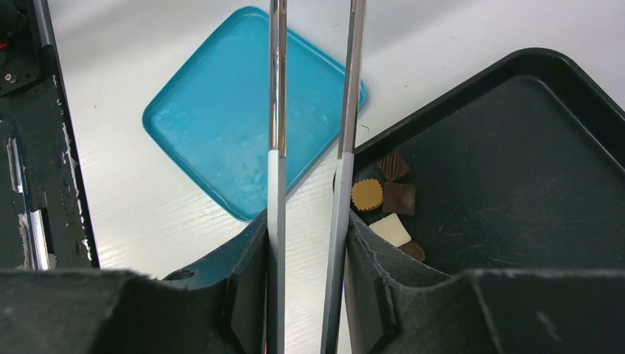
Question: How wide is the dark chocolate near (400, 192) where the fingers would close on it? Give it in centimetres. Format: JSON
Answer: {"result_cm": 2.6}

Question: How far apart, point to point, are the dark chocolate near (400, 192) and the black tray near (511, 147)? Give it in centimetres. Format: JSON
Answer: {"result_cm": 11.2}

